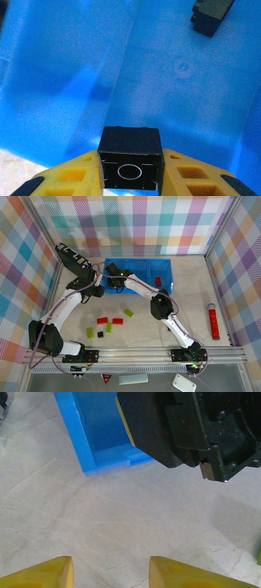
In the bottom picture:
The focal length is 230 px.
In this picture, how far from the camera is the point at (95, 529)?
About 24.3cm.

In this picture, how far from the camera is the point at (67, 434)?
About 24.8cm.

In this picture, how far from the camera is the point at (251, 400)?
About 9.1cm.

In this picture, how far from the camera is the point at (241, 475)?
About 26.1cm.

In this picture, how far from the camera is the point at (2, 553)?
About 23.2cm.

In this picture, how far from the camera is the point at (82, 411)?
About 24.9cm.

